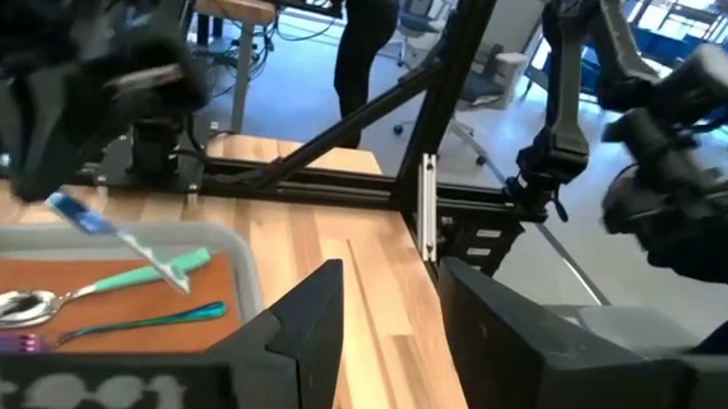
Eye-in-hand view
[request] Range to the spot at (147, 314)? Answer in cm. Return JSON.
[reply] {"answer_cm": 38.9}
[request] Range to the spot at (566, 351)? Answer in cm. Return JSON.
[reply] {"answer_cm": 6.1}
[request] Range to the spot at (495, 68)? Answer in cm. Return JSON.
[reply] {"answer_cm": 300.1}
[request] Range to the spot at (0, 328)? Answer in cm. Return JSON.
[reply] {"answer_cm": 33.8}
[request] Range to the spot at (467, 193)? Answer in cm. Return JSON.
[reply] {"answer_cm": 73.5}
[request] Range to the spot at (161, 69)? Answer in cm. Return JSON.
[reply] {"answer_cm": 26.3}
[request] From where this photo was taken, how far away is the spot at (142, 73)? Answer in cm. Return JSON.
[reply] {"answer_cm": 26.2}
